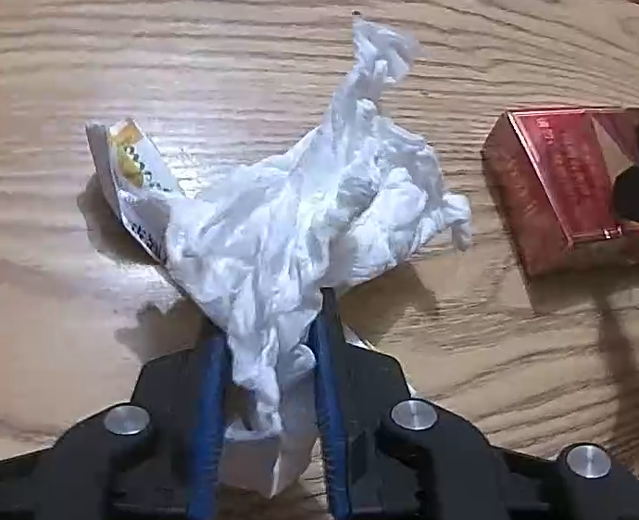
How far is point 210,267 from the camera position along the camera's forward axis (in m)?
0.12

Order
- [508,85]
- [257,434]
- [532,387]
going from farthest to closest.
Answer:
[508,85] > [532,387] > [257,434]

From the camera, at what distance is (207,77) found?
183 millimetres

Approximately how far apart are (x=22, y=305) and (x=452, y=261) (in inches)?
5.07

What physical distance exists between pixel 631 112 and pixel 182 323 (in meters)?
0.19

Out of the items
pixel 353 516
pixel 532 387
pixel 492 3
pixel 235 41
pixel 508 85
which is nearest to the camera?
pixel 353 516

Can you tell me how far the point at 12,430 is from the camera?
0.12m

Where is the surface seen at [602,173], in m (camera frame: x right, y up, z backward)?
(0.104, 0.028, -0.189)

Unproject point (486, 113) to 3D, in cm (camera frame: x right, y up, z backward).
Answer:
(6.9, 5.8, -22.1)

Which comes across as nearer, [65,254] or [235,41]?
[65,254]

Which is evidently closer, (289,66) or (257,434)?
(257,434)

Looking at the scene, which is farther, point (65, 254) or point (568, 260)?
point (568, 260)

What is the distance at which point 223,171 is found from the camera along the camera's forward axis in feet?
0.55

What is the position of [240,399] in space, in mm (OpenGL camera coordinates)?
(-15, -28, -112)

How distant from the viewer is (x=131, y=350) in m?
0.14

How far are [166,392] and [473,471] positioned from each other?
0.157 ft

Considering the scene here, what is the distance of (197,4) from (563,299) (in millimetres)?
174

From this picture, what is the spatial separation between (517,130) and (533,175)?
17 mm

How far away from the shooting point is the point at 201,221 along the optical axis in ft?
0.39

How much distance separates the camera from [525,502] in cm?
7.1

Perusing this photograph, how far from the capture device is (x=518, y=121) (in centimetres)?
18.7

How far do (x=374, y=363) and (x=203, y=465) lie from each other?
0.115 ft

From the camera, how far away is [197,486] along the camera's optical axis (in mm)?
69
